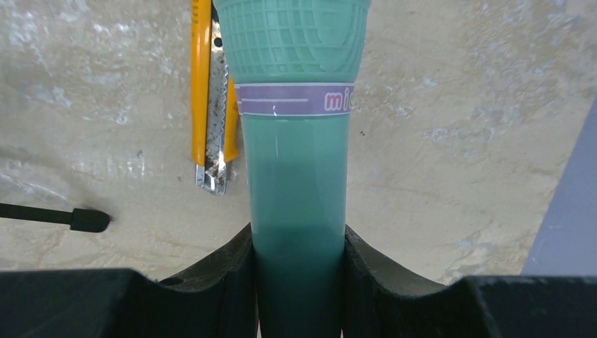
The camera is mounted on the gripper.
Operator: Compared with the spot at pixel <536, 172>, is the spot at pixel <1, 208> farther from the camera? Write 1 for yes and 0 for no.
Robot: 0
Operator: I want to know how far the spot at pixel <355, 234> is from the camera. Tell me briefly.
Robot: Roughly 4.6 inches from the viewpoint.
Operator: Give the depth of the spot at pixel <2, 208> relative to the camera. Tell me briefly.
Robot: Its depth is about 6.9 inches.
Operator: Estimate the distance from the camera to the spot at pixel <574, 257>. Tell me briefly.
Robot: About 10.6 inches from the camera.
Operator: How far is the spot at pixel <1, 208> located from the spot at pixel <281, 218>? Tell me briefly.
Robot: Just about 7.4 inches.
